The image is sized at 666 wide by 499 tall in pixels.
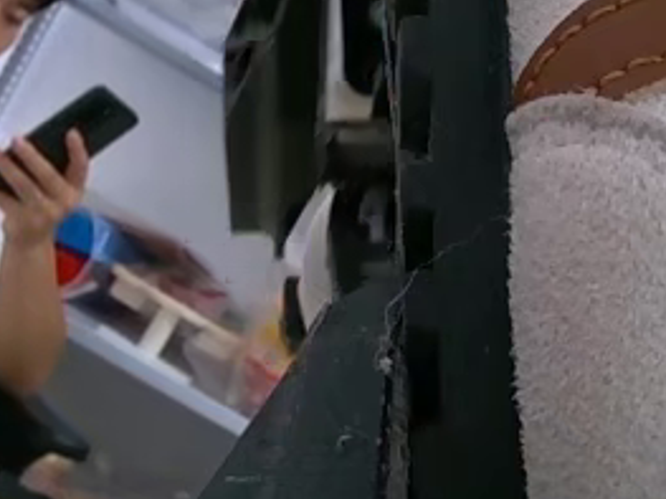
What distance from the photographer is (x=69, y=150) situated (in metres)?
1.038

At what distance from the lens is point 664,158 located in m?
0.071

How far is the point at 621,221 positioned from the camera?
69 mm

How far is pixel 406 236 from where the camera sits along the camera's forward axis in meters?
0.084

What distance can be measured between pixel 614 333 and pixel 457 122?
0.030 meters

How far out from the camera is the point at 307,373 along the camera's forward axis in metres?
0.077

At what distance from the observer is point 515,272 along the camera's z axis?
0.071 m

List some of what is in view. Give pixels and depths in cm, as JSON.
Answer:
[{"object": "phone", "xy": [69, 127], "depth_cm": 104.1}]

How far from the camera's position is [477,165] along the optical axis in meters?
0.086

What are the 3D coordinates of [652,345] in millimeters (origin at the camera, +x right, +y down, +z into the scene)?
(22, 6, 66)

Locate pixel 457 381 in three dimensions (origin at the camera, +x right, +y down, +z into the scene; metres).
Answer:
(0.010, 0.010, 0.076)

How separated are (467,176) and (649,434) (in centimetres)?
2.9

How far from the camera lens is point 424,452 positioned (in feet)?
0.243
